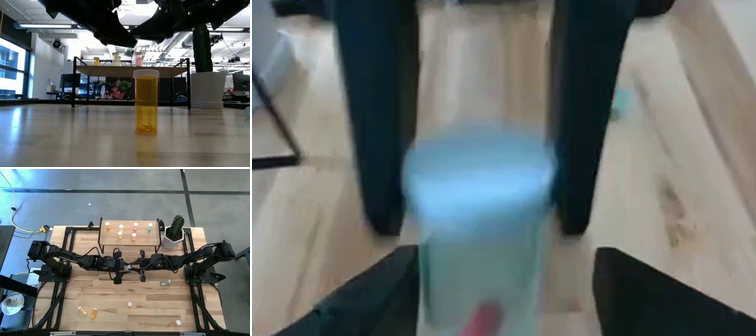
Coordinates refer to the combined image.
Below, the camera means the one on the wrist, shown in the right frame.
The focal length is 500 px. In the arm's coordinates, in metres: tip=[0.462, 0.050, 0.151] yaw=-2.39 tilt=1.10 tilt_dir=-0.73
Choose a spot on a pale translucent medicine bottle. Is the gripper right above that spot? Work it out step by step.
Pale translucent medicine bottle: at (476, 319)
Going straight down, the gripper lands at: (517, 271)
Error right in the image ≈ -0.009 m
Error up in the image ≈ -0.012 m
Image right, in the arm's axes = (cos(yaw), sin(yaw)) = (cos(-2.39), sin(-2.39)) = (-0.731, -0.683)
Image up, in the arm's axes = (-sin(yaw), cos(yaw)) = (0.683, -0.731)
Move = error right · image right + error up · image up = -0.009 · (-0.731, -0.683) + (-0.012) · (0.683, -0.731) = (-0.002, 0.015) m
Goal = tip + move = (0.462, 0.050) + (-0.002, 0.015) = (0.460, 0.065) m
Length of the move = √((-0.002)² + 0.015²) = 0.015 m
Lined up (within 0.02 m)? 0.015 < 0.02, so yes
